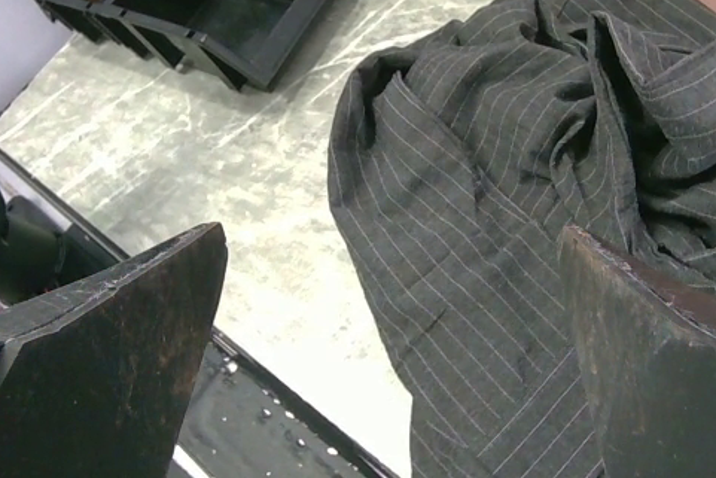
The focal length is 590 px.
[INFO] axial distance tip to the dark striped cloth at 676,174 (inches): 4.0
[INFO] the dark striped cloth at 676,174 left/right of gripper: right
